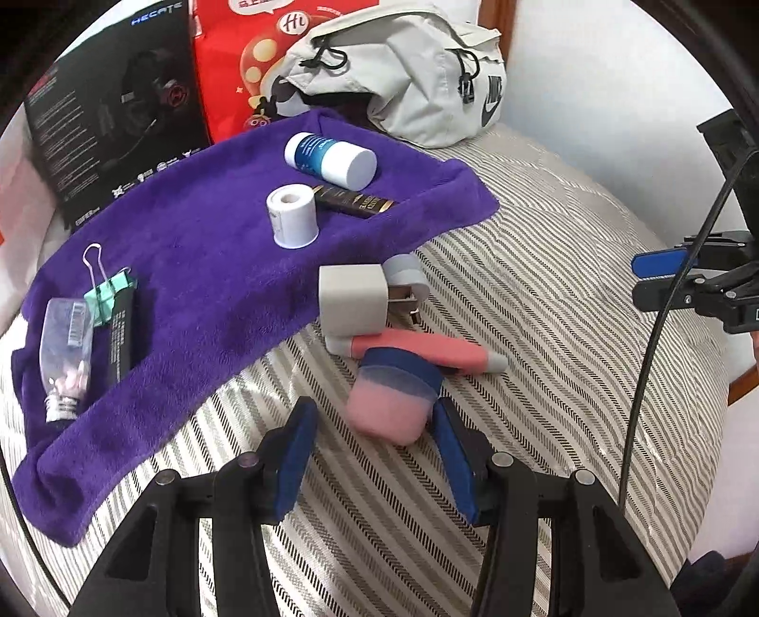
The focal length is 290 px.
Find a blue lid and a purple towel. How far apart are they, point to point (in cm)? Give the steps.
Blue lid: at (415, 365), depth ≈ 11.7 cm
Purple towel: at (219, 322), depth ≈ 10.6 cm
Gap across the image ≈ 8.1 cm
Depth gap = 11.7 − 10.6 = 1.1 cm
Distance = √(gap across the image² + depth gap²) = √(8.1² + 1.1²) = 8.2 cm
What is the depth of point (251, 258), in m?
0.168
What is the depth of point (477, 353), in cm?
13.0
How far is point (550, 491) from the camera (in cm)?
6.3
